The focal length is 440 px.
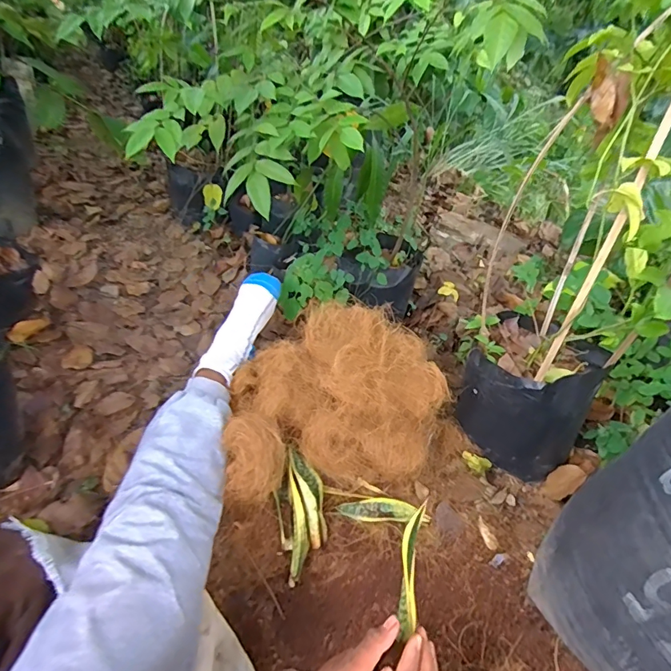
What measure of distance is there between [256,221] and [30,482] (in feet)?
2.95

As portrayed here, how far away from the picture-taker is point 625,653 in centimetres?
51.7

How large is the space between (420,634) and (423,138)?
190.8cm

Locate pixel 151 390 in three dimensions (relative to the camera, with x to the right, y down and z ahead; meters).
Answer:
(-0.377, 0.113, 0.891)

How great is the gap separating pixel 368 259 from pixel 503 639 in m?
0.69

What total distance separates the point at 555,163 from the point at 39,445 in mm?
2220

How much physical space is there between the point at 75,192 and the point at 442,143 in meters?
1.51

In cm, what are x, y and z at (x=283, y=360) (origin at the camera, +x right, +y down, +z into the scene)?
(-9.8, 4.6, 81.5)

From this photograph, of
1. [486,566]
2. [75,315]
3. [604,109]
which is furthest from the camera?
[75,315]

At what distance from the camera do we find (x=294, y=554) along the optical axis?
2.175ft

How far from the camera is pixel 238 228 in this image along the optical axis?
1374 millimetres

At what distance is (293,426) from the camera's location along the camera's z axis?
0.74 metres

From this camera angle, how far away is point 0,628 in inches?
20.87

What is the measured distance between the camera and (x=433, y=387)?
29.39 inches

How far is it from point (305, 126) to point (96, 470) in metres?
0.67

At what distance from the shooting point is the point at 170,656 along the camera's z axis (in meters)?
0.48

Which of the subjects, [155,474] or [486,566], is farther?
[486,566]

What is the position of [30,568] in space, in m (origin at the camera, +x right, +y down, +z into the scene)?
(-0.410, 0.313, 0.585)

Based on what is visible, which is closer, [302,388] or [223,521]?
[223,521]

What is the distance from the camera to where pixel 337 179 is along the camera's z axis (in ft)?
3.38

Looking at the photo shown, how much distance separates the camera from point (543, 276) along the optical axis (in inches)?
43.13

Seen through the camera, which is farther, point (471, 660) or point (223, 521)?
point (223, 521)

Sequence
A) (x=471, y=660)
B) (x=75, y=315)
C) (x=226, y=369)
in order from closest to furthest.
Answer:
(x=471, y=660)
(x=226, y=369)
(x=75, y=315)
